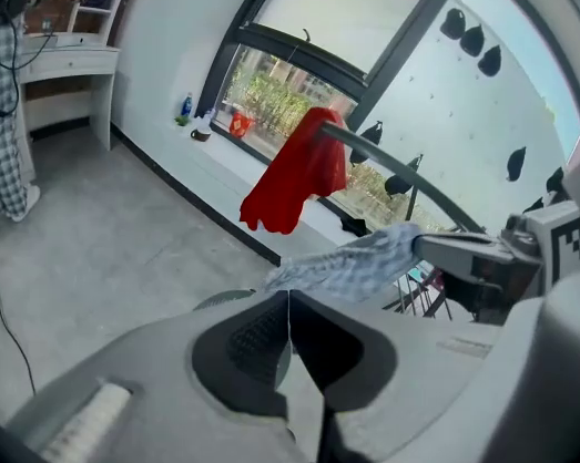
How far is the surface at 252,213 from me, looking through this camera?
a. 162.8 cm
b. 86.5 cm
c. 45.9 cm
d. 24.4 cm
c. 45.9 cm

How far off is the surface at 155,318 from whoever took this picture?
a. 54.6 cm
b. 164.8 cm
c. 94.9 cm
a. 54.6 cm

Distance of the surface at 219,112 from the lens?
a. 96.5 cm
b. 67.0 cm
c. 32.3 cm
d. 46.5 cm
a. 96.5 cm

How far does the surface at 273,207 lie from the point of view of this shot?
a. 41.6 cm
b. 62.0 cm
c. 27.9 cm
a. 41.6 cm

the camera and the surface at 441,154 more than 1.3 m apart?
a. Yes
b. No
b. No

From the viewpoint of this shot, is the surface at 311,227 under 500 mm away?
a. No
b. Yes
a. No

